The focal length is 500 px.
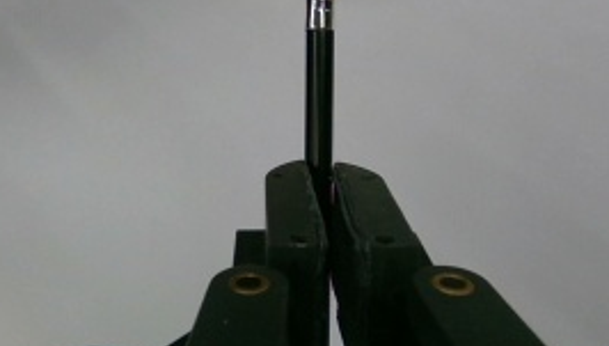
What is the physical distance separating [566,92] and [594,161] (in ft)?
0.121

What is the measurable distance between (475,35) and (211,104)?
140 mm

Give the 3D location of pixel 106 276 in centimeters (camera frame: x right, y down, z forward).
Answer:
(-9.0, 4.7, 22.1)

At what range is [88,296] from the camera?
21.7 cm

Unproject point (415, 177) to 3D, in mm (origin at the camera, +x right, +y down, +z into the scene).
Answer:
(49, 2, 225)

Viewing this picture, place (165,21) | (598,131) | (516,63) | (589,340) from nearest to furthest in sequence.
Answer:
1. (589,340)
2. (598,131)
3. (516,63)
4. (165,21)

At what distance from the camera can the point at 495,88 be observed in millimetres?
243

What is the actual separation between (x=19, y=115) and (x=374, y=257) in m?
0.267

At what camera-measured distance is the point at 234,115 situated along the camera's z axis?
254 mm

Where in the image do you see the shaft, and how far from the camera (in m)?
(317, 95), 0.085 m

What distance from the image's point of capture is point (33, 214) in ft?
0.789

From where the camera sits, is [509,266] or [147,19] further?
[147,19]

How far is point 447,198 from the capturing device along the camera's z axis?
21.9 centimetres

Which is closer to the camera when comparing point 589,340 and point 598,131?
point 589,340

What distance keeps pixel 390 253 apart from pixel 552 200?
166 millimetres

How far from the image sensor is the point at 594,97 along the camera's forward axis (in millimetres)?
234

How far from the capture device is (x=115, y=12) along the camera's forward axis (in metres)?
0.302

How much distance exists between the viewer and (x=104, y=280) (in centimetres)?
22.0
